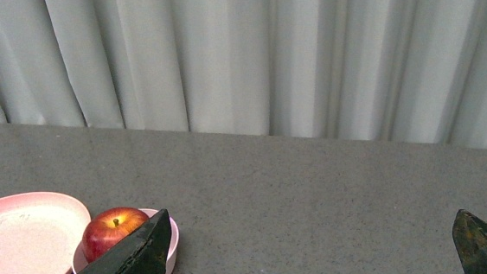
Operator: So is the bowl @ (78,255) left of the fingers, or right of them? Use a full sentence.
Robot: To grasp the bowl @ (78,255), the jaws have to slide left.
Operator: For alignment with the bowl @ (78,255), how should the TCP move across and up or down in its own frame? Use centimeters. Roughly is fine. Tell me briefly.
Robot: Move 25 cm left and 25 cm down.
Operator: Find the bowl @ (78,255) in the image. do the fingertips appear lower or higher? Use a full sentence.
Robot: In the image, the fingertips appear higher than the bowl @ (78,255).
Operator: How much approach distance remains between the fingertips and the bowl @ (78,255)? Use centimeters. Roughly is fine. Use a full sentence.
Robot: Along the gripper's pointing direction, the bowl @ (78,255) lies ahead of the fingertips by 21 cm.
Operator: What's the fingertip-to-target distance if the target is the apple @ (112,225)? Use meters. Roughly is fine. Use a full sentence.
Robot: The apple @ (112,225) is located 0.34 m from the end effector's fingertips.
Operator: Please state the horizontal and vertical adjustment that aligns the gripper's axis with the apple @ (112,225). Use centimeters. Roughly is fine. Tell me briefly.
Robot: Move the gripper 19 cm left and 20 cm down.
